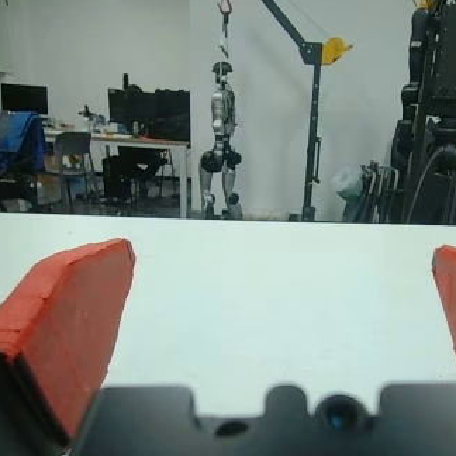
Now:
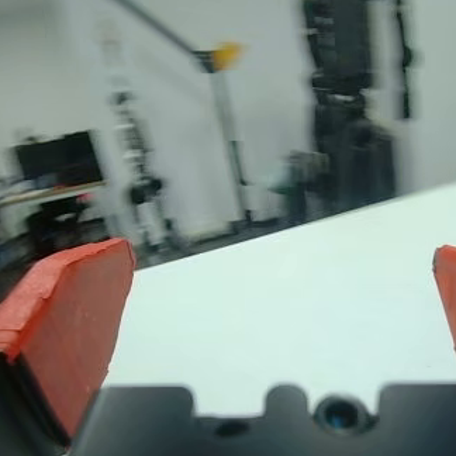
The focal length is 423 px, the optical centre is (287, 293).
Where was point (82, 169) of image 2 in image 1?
[171, 126]
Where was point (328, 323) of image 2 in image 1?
[348, 310]
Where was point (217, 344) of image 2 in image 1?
[236, 299]
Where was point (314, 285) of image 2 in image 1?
[347, 275]
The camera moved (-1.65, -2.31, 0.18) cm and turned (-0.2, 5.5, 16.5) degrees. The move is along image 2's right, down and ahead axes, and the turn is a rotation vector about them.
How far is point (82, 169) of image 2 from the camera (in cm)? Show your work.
Same point in image 1: (171, 126)
Lens distortion: small
Corrected for the turn = (171, 126) rotated by (0.2, -5.5, -16.5) degrees = (81, 165)
Shift in y = 165 - 169 = -4 px, too small to triangulate
Depth ≈ 299.9 cm
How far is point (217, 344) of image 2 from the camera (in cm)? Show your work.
Same point in image 1: (236, 299)
Lens distortion: small
Corrected for the turn = (236, 299) rotated by (0.2, -5.5, -16.5) degrees = (198, 318)
Shift in y = 318 - 344 = -26 px
Pixels from centre = 318 - 293 = 25 px
Depth = (focal length × move down - pixels from centre × move ahead) / shift = (423 × (-2.31) - 25 × 0.18) / (-26) = (-977.13 - 4.5) / (-26) = -981.63 / (-26) = 37.8 cm
